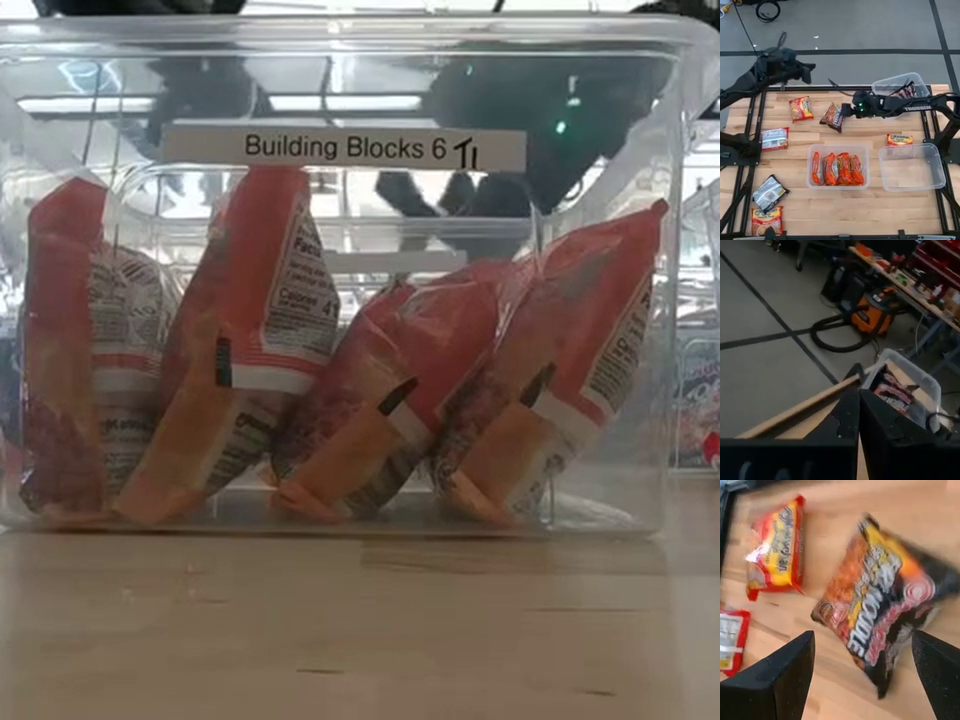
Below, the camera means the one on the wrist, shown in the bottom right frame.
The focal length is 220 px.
- gripper lateral delta to the dark noodle packet at column 890, row 624 (centimetres; count left as positive): -2.8
- the dark noodle packet at column 890, row 624 forward distance from tips along the approach axis (centimetres): 7.1
